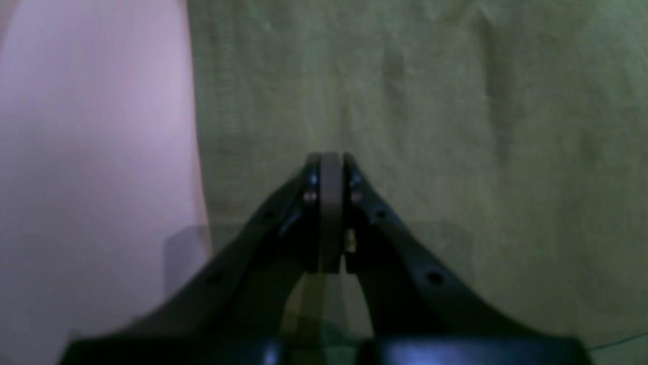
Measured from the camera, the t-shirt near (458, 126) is 12.9 centimetres away.
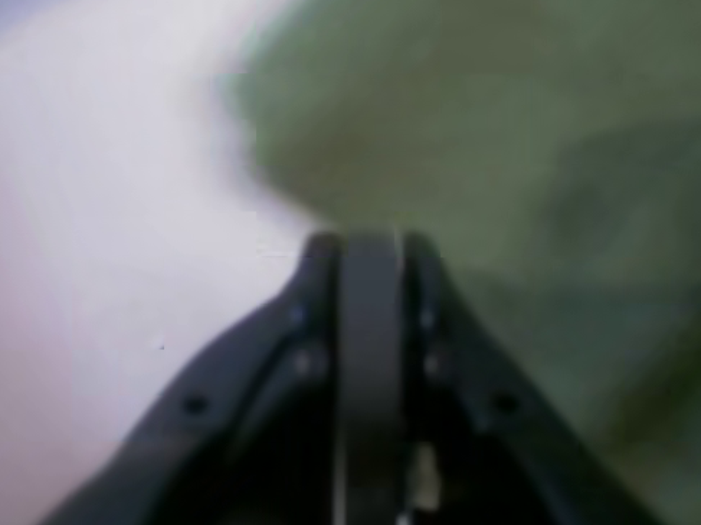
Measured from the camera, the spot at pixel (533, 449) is 7.6 centimetres away.
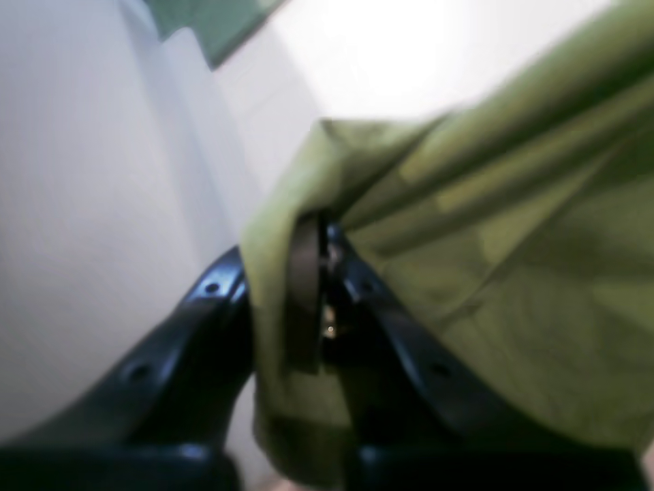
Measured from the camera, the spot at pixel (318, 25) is 52.8 centimetres away.
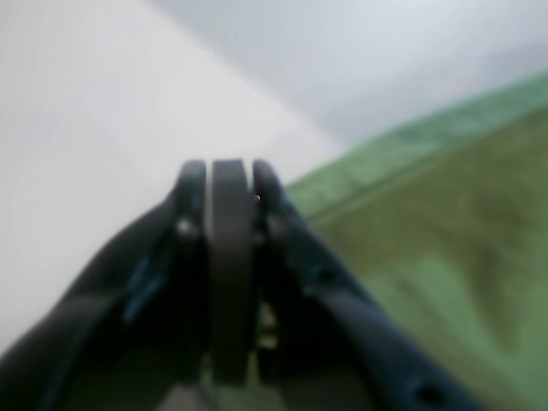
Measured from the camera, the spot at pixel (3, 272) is 12.2 centimetres away.
